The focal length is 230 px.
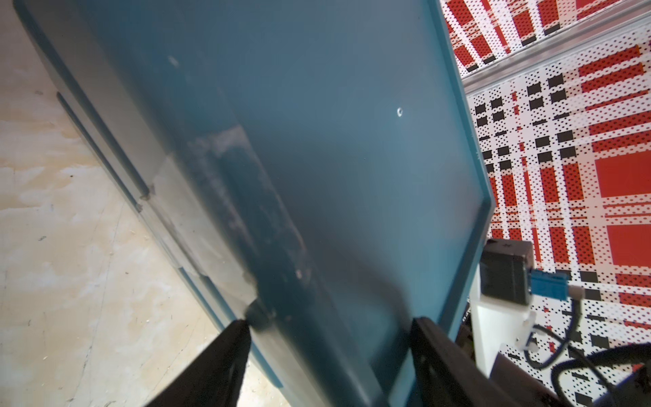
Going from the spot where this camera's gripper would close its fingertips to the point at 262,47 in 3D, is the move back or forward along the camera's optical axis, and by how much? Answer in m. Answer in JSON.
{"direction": "back", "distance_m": 0.035}

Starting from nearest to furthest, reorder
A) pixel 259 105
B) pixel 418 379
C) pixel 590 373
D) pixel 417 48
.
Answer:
pixel 259 105, pixel 418 379, pixel 417 48, pixel 590 373

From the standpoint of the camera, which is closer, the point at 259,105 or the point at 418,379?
the point at 259,105

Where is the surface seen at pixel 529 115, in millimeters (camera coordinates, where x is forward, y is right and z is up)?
(516, 463, 181)

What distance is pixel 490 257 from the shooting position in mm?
138

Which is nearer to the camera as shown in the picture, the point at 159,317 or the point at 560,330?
the point at 159,317

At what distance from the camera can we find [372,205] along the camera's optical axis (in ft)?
0.304

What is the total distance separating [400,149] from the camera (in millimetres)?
111

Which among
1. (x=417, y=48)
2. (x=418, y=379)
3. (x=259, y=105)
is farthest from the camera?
(x=417, y=48)

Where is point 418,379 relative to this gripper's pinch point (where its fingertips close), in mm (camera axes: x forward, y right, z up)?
(-2, 38, -18)

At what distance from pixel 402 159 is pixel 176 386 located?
0.113 metres

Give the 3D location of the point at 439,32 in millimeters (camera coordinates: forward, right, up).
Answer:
(154, 77, 107)

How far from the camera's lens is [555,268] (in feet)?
1.574

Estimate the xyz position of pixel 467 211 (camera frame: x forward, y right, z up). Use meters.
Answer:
(0.155, 0.097, -0.007)

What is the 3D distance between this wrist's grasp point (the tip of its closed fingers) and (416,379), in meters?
0.043

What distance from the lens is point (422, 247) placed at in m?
0.114

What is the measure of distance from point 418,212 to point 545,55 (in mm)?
627

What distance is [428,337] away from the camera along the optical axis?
8.2cm

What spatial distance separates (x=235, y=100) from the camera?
0.055 metres

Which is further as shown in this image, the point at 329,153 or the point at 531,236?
the point at 531,236

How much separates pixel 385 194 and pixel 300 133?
1.87 inches

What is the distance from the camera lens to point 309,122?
0.073m

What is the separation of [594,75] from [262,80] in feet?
2.272

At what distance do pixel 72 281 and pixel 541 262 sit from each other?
0.749m

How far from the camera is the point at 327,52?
0.081 meters

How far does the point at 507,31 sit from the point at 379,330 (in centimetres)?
62.4

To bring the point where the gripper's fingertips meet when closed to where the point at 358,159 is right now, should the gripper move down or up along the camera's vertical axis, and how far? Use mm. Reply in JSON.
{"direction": "up", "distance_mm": 66}
